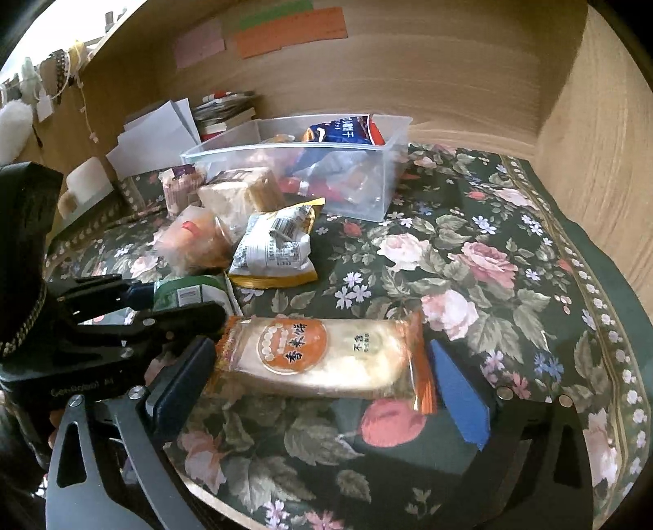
Input: How far is the surface at x=218, y=211 from where the picture was taken? I need it in cm.
Output: about 22.8cm
Input: i need the depth for the green packet at x=192, y=292
I need it in cm.
Output: about 13.9cm
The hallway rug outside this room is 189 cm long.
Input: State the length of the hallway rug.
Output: 189 cm
Input: Between the surface at x=434, y=180 and the green packet at x=192, y=292, how far is it? I need it in cm.
Output: about 27.6cm
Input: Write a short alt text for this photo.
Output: A black gripper reaches toward wrapped snacks on a floral tablecloth, with a clear bin behind them.
Input: Determine the distance from the surface at x=435, y=235 to the surface at x=173, y=80. I need it in cm.
Output: about 62.8cm
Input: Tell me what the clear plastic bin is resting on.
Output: The clear plastic bin is resting on the dark floral tablecloth.
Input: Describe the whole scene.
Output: A black robotic gripper reaches over a table covered with a dark green floral cloth. Several packaged snacks lie on the cloth, including a long one with an orange label, and a clear plastic bin with more packets stands behind them. Wooden panels with paper notes stuck on them surround the back of the table.
